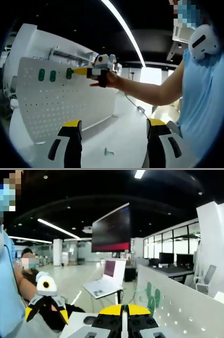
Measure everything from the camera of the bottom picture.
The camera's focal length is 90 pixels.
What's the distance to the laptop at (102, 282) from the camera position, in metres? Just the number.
0.876

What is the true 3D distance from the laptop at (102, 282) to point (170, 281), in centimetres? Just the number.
80.8

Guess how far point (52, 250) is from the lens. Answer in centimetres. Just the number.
627.5

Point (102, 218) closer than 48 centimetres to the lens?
No

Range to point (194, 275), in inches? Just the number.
61.9

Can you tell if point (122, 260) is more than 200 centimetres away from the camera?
No

